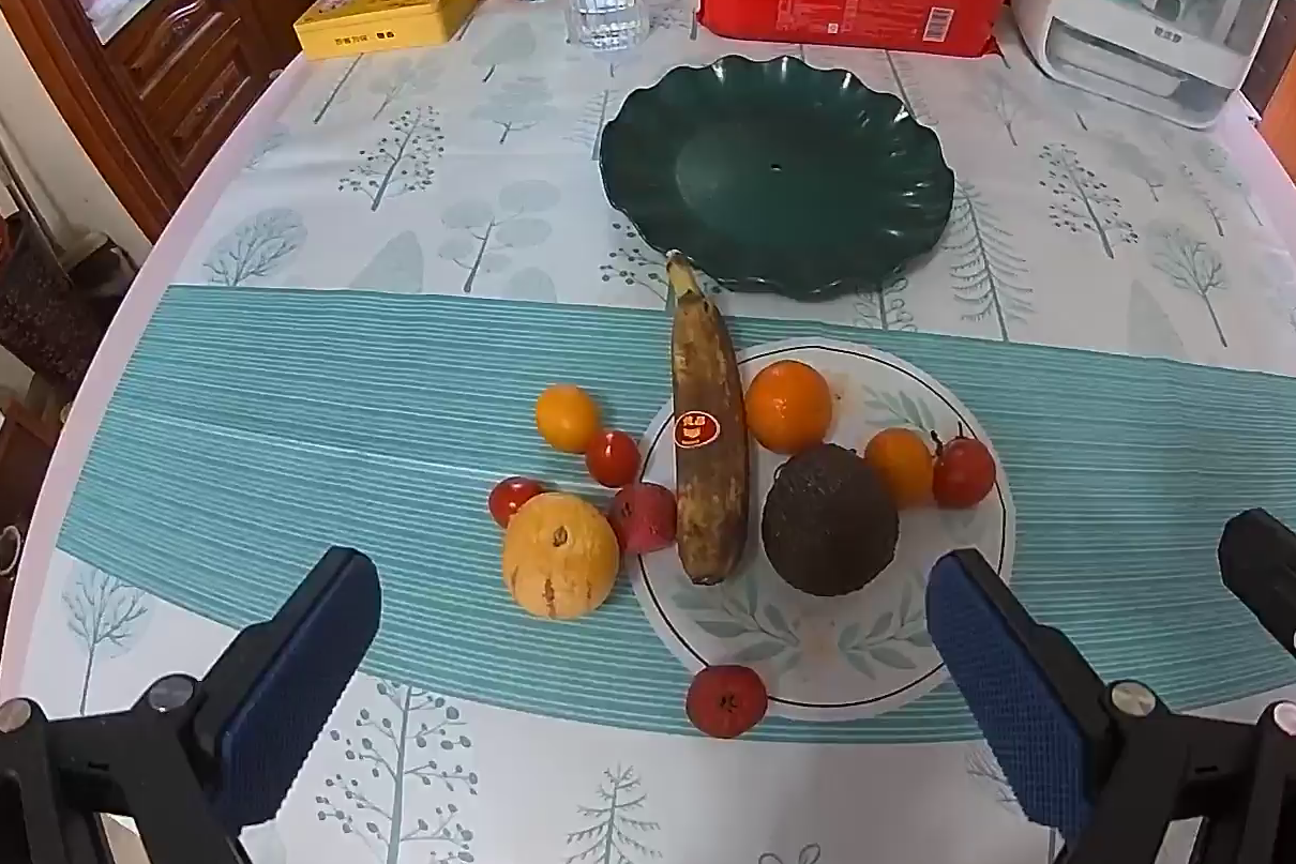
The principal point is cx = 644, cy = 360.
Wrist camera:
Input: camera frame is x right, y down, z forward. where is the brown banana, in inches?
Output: 1.2, 1.4, 12.0
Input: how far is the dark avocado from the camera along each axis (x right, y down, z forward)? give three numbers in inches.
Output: 3.0, 2.5, 10.3
